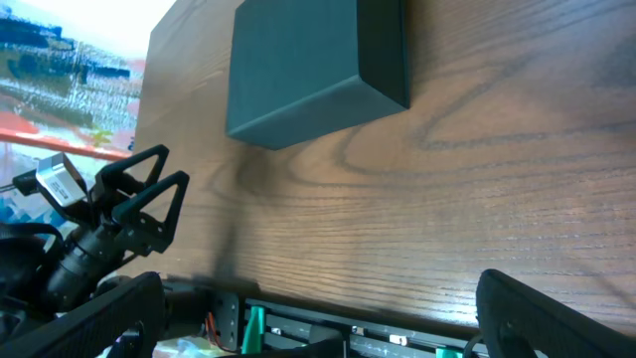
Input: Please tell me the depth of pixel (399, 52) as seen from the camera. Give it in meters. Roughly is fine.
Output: 0.31
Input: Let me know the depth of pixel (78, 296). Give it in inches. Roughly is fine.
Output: 14
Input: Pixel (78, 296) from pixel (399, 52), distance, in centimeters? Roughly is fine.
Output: 42
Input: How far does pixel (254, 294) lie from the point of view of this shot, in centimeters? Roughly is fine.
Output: 43
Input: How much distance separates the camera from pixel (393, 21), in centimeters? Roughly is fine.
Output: 31
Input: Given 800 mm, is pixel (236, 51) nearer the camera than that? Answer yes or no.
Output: yes
